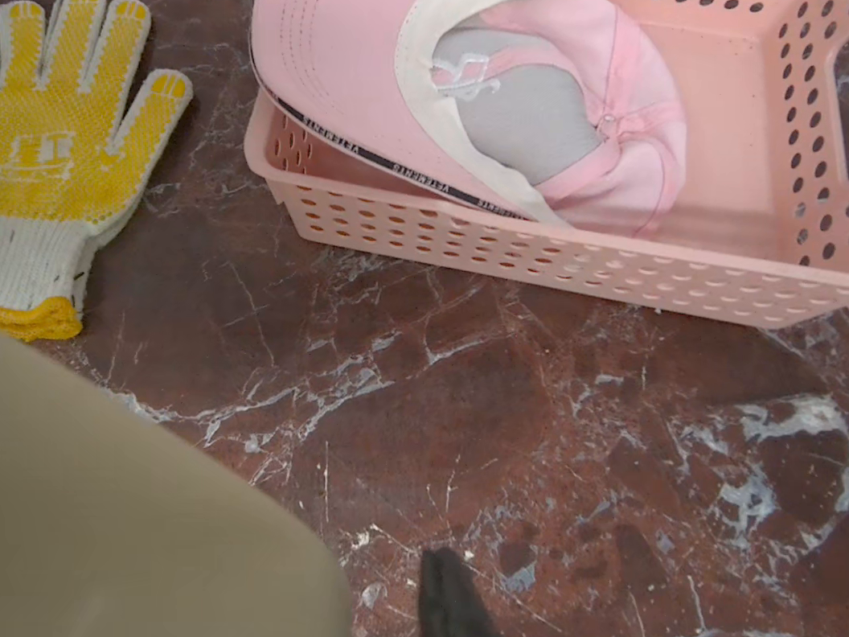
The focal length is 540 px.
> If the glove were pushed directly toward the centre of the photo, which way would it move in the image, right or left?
right
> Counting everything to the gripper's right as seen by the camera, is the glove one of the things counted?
no
